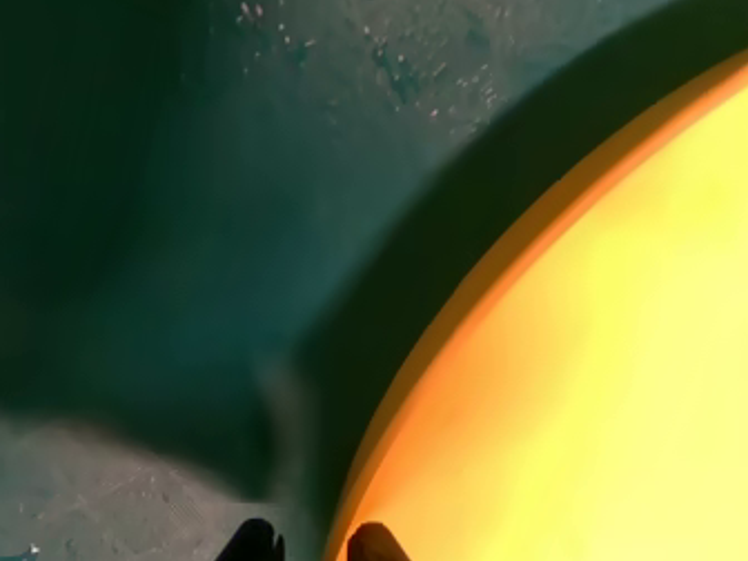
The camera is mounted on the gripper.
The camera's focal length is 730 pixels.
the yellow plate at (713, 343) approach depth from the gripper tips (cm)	1.9
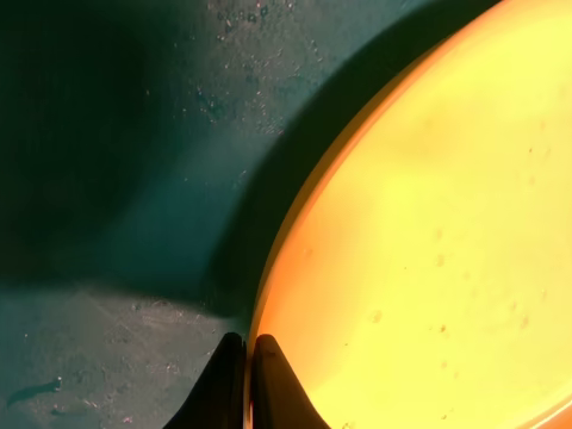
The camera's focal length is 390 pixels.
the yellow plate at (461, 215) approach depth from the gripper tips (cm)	2.7
